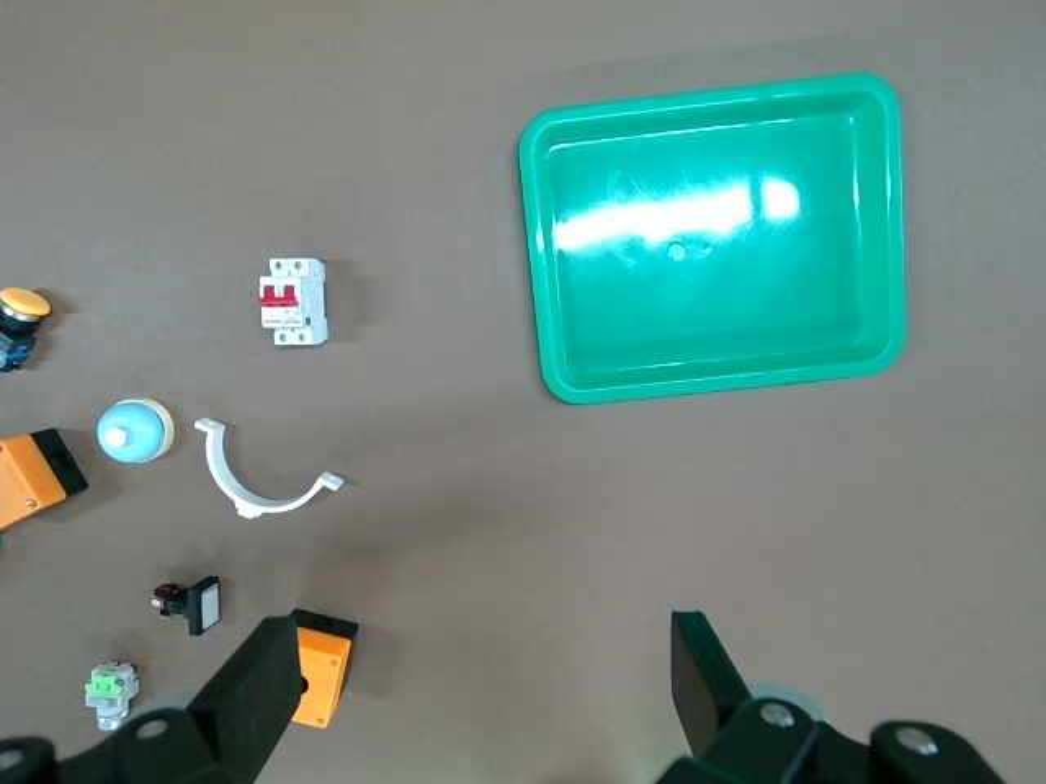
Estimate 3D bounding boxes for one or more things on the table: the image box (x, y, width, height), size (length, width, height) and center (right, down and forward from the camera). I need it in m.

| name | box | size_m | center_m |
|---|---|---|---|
| white circuit breaker | [260, 258, 69, 88] | [0.077, 0.043, 0.064] | [-0.205, -0.083, 0.584] |
| green plastic tray | [520, 74, 385, 329] | [0.333, 0.265, 0.025] | [0.174, -0.135, 0.582] |
| white curved plastic handle | [194, 418, 151, 101] | [0.152, 0.075, 0.023] | [-0.263, 0.088, 0.633] |

